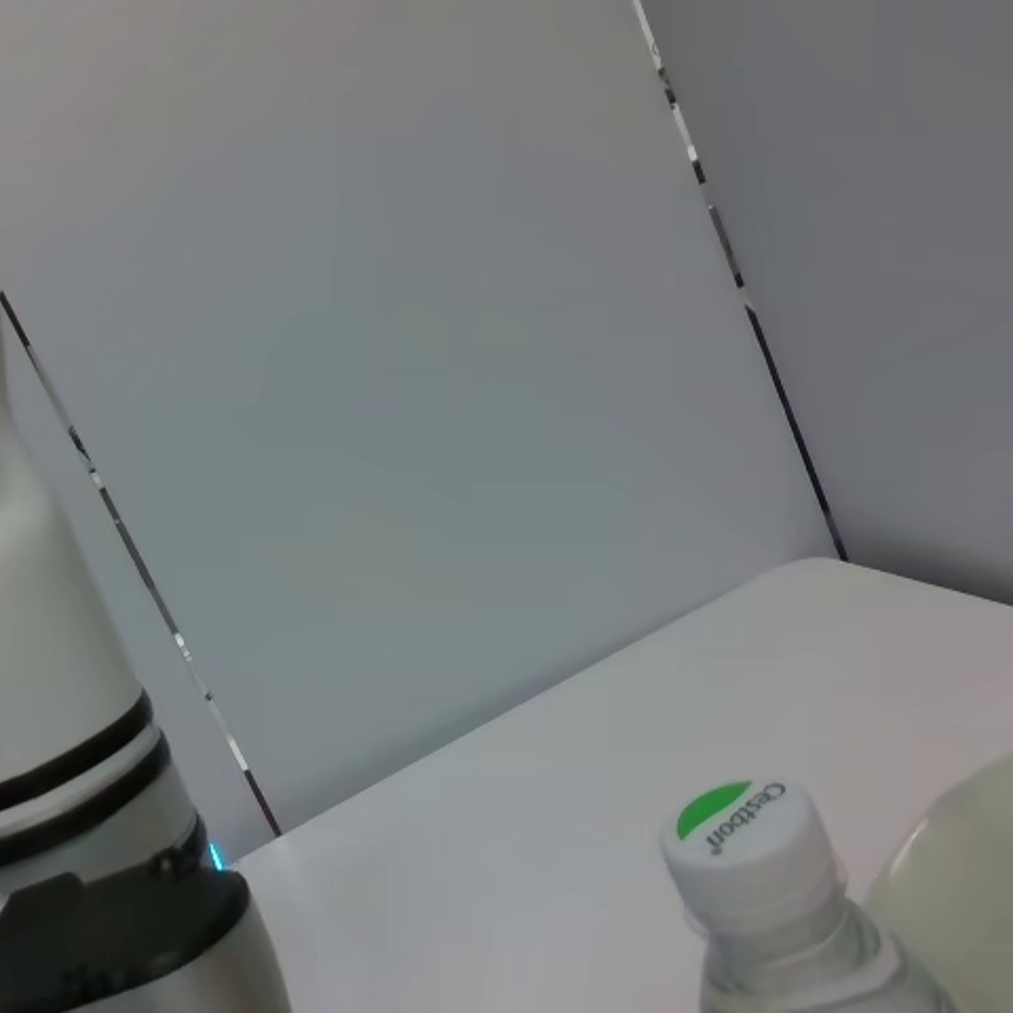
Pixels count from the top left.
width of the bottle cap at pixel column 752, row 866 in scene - 31 mm.
